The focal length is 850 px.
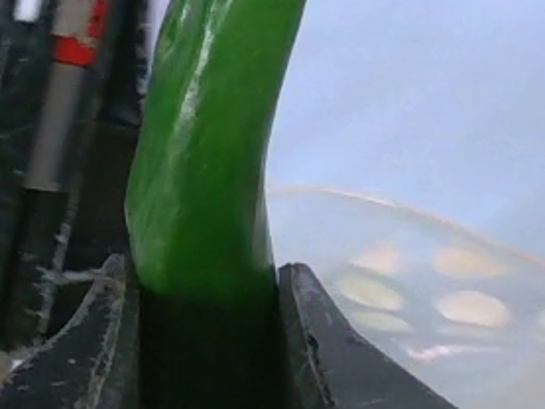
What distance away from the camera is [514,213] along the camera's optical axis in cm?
52.9

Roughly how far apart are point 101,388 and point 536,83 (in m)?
0.572

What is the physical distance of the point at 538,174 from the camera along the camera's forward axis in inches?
21.62

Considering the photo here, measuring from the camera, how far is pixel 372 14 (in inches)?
28.49

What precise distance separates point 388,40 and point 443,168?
6.39 inches

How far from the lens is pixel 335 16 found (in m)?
0.732

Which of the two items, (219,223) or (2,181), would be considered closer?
(219,223)

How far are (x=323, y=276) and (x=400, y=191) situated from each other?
8.3 centimetres

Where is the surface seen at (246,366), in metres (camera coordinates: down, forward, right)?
(0.024, 0.124, -0.004)

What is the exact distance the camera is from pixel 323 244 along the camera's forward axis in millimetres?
543

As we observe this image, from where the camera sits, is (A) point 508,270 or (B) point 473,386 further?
(A) point 508,270

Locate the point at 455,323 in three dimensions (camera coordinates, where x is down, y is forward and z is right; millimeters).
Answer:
(66, 480, 101)

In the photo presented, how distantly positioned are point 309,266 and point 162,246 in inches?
16.48

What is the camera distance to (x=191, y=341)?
4.76 inches

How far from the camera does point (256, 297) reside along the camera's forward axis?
122mm

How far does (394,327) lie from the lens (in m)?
0.485

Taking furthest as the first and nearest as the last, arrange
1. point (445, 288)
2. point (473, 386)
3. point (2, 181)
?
1. point (445, 288)
2. point (473, 386)
3. point (2, 181)

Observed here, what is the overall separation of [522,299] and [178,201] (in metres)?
0.400

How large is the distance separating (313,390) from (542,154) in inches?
19.73

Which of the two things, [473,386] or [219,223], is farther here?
[473,386]

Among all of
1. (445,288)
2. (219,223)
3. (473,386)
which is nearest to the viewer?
(219,223)

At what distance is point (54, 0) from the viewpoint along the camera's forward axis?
173mm

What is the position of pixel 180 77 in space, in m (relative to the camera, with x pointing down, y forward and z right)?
(-0.017, 0.111, -0.012)
